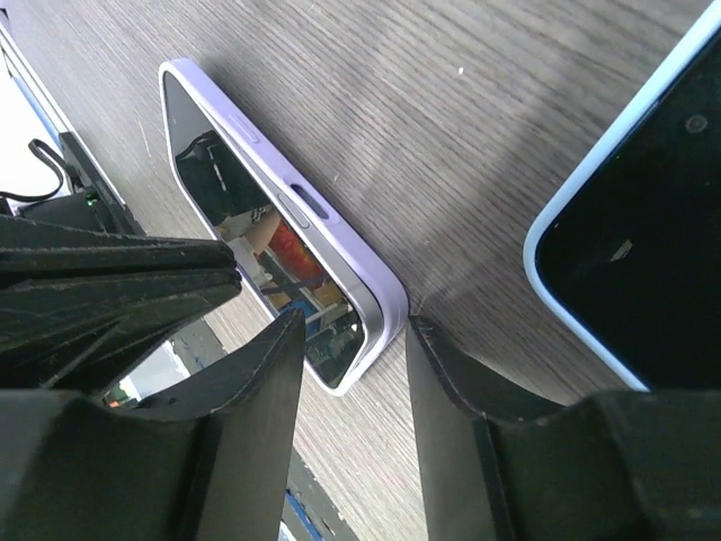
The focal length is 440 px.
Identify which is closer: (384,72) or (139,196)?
(384,72)

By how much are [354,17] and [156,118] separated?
0.179m

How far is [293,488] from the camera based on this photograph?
31.2 centimetres

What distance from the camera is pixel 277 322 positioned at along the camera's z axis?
13.0 cm

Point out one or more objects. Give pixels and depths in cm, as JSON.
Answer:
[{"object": "lilac-rimmed phone", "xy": [225, 186], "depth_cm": 18.8}]

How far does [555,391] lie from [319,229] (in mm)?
87

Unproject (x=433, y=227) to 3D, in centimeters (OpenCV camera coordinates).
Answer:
(2.1, -1.3, 13.0)

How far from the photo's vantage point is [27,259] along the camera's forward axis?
0.117 m

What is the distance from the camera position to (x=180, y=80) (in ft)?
0.576

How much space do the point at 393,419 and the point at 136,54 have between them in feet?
0.776

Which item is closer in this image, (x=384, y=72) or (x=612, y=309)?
(x=612, y=309)

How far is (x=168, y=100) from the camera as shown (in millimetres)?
195

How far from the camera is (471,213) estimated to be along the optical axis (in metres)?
0.118

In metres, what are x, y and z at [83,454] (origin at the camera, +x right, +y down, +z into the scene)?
(-0.024, 0.016, 0.037)

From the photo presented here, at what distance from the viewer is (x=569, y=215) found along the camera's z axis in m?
0.088

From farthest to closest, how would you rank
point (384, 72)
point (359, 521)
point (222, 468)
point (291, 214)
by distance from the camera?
point (359, 521) → point (291, 214) → point (384, 72) → point (222, 468)

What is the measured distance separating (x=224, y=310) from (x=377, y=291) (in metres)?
0.172

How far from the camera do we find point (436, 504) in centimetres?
8.6
